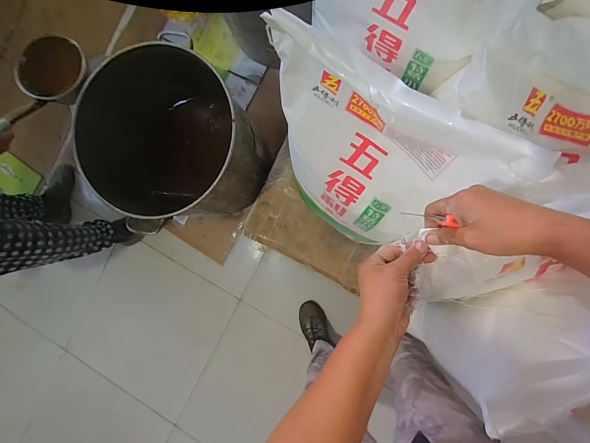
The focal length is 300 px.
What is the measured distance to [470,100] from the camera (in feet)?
1.58

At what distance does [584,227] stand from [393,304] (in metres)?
0.18

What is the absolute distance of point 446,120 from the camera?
1.324 feet

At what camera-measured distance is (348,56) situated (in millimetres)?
444

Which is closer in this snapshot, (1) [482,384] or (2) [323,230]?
(1) [482,384]

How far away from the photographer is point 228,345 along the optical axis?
128.5cm

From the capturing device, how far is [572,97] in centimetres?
47.5

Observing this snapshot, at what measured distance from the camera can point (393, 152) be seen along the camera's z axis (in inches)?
20.84

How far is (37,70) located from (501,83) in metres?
1.11

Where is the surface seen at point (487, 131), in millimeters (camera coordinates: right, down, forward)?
(249, -117, 390)

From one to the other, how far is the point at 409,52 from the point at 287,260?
81.3 cm

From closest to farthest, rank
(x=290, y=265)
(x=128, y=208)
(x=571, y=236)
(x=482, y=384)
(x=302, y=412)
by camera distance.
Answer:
(x=571, y=236) → (x=302, y=412) → (x=482, y=384) → (x=128, y=208) → (x=290, y=265)

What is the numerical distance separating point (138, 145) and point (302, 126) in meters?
0.71

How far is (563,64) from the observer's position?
45.4cm

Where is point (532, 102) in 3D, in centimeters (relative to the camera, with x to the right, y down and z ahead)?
(36.5, -18.3, 46.5)

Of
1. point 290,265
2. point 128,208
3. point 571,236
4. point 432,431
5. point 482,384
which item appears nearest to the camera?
point 571,236

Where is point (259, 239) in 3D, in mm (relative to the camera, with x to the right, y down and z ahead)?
(-127, 62, 1069)

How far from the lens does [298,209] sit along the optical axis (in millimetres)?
1048

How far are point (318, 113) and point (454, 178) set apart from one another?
0.853 feet

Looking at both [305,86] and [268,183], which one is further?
[268,183]

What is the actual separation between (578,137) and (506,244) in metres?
0.36

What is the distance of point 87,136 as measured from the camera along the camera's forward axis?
0.86 m

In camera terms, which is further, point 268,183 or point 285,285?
point 285,285
